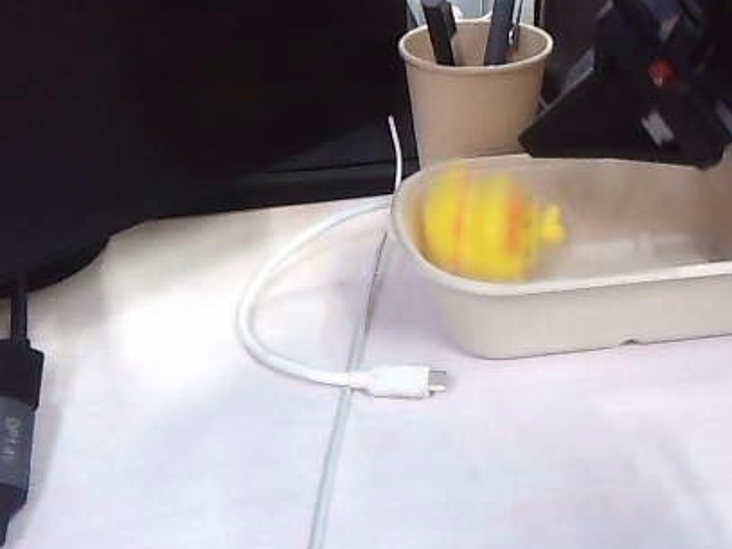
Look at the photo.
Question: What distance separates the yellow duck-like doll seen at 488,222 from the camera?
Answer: Approximately 36.1 cm.

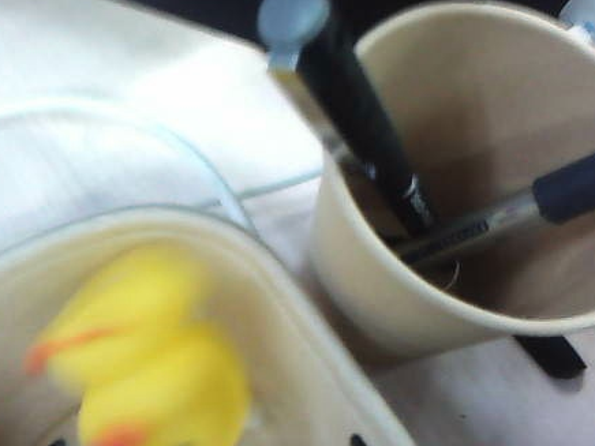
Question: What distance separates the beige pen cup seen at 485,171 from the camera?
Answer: Approximately 16.6 cm.

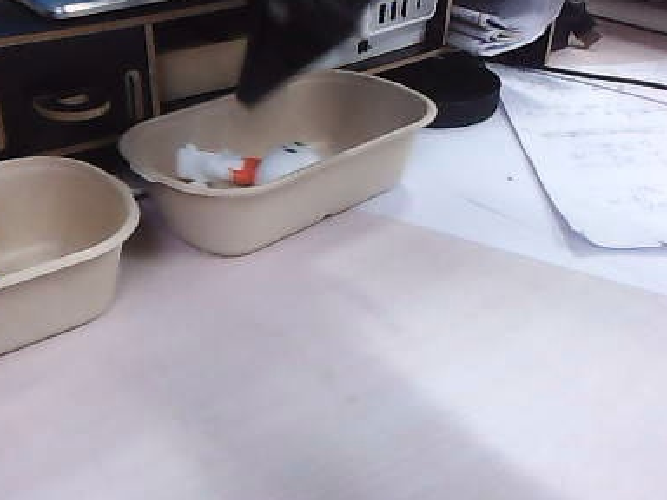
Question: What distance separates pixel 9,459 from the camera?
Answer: Approximately 29.1 cm.

